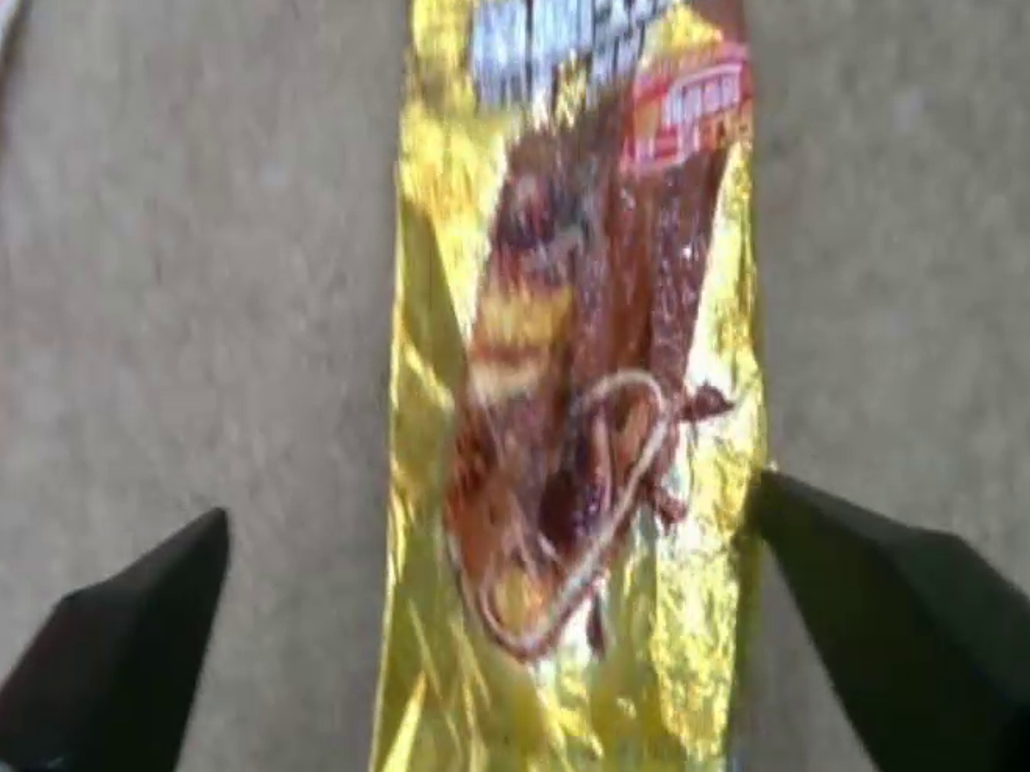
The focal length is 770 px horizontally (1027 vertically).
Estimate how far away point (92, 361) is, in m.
0.165
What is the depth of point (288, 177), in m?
0.173
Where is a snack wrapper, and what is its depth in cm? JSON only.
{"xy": [579, 383], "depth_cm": 13.6}
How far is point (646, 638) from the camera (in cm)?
12.1
